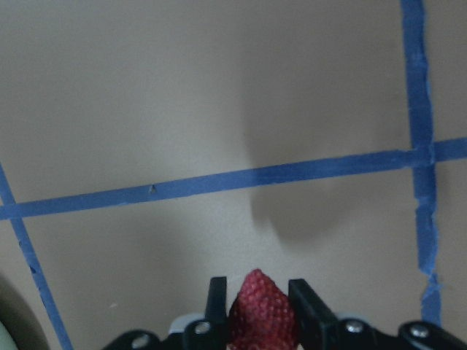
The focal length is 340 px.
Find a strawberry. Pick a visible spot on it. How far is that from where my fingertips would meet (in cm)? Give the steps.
Where the fingertips would meet: at (260, 298), depth: about 16.0 cm
Strawberry: at (261, 315), depth: about 12.9 cm
Ahead = object depth - fingertip depth = 12.9 - 16.0 = -3.1 cm
Right of the fingertips: about -0.2 cm
Down from the fingertips: about -0.5 cm
Total distance = sqrt(ahead^2 + right^2 + down^2) = sqrt((-3.1)^2 + (-0.2)^2 + (-0.5)^2) = 3.1 cm
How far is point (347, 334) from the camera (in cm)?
10.7
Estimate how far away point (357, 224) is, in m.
0.17
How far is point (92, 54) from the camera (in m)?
0.17
